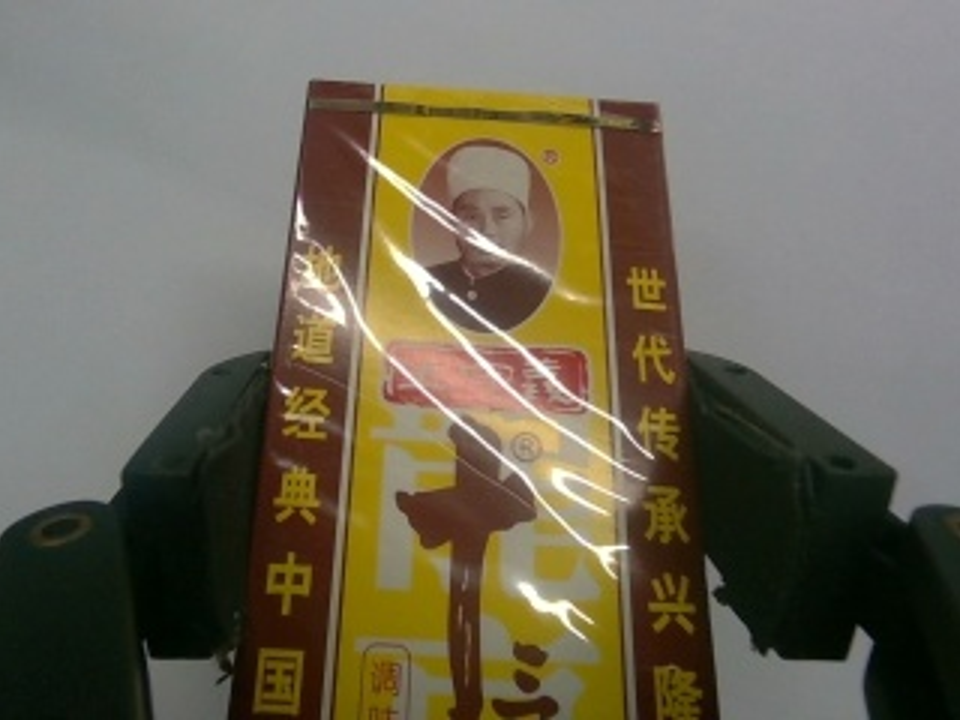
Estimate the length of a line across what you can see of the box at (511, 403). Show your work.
True size ≈ 5.6 cm
Endpoints: (272, 398), (686, 408)
Apparent size = √((686 - 272)² + (408 - 398)²) = 414 px
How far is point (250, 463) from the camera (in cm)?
8.3
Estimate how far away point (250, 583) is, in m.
0.080
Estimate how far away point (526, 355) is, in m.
0.091
